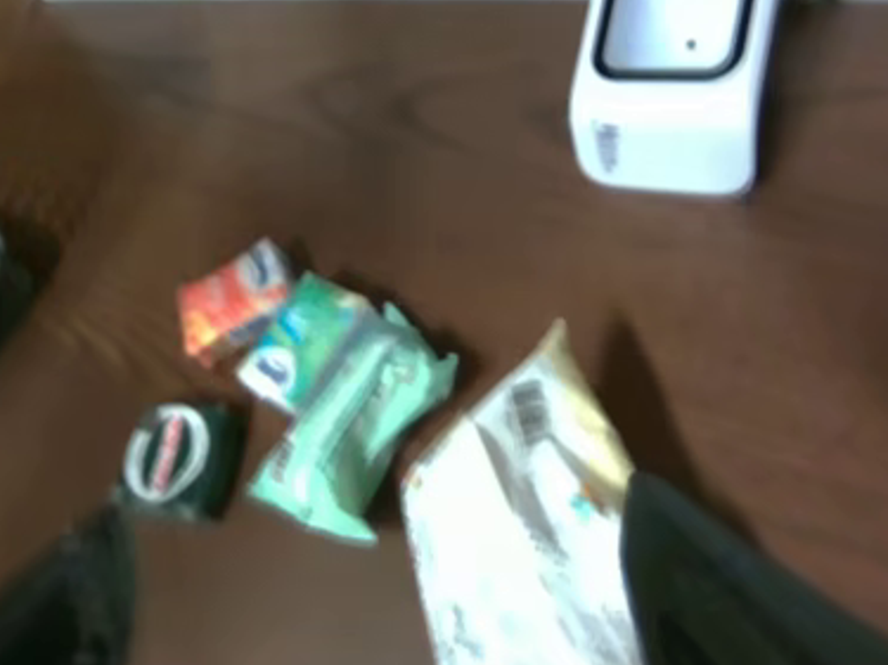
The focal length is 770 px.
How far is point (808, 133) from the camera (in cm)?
39.4
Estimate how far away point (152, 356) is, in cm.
51.6
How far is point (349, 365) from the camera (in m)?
0.40
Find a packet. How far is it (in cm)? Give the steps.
Position in the image: (387, 384)
Endpoints: (306, 526), (412, 330)
Span in the image = sqrt((412 - 306)^2 + (526 - 330)^2) = 223 px
True span ≈ 10.9 cm
Distance = focal length * true span / span in the image = 770 * 10.9 / 223 = 37.6 cm
